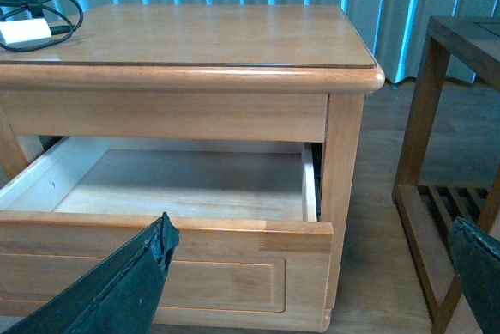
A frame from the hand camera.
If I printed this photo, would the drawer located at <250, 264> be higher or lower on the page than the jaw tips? lower
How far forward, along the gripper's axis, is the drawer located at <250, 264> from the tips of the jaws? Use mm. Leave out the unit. 132
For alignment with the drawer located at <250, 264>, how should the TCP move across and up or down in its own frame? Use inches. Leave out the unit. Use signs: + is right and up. [-1.2, -6.6]
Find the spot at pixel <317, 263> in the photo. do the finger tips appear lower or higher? higher
